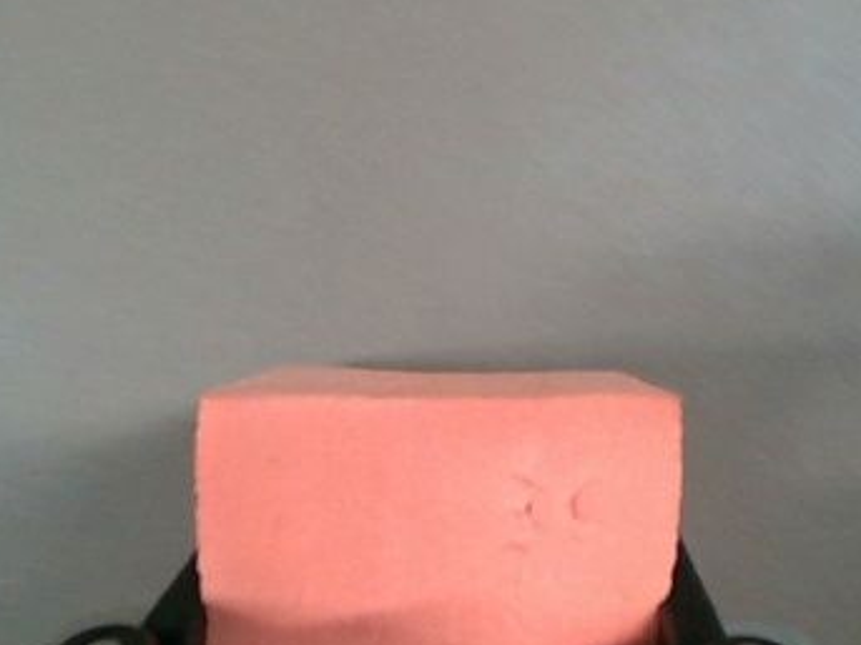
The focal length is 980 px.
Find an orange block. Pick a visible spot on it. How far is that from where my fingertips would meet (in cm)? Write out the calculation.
Where the fingertips would meet: pixel (448, 596), depth: about 16.4 cm
Orange block: pixel (438, 550), depth: about 12.8 cm
Ahead = object depth - fingertip depth = 12.8 - 16.4 = -3.6 cm
Right of the fingertips: about 0.1 cm
Down from the fingertips: about -2.0 cm
Total distance = sqrt(ahead^2 + right^2 + down^2) = sqrt((-3.6)^2 + 0.1^2 + (-2.0)^2) = 4.1 cm
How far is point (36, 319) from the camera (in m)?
0.189
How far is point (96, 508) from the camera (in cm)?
18.7
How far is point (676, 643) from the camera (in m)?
0.124
